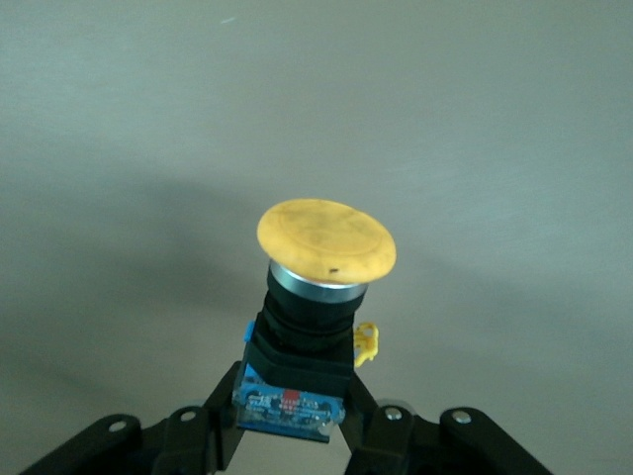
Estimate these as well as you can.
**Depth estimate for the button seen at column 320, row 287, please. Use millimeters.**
106

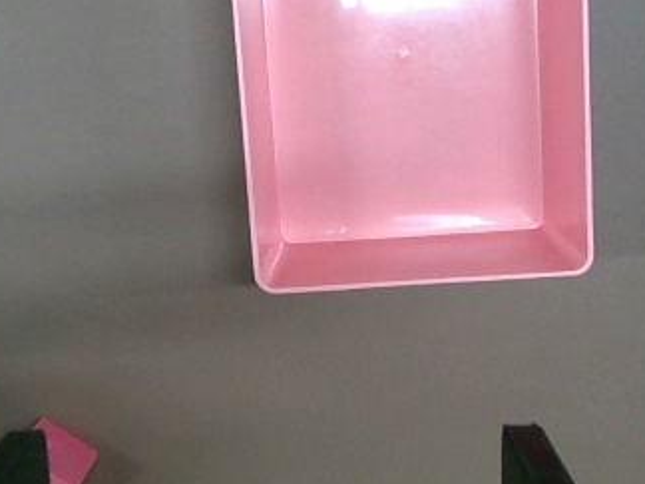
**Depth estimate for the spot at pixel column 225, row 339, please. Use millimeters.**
674

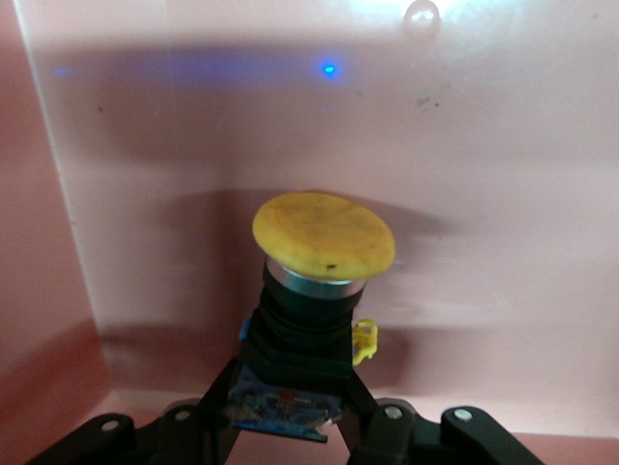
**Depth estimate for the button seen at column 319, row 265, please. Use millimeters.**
100

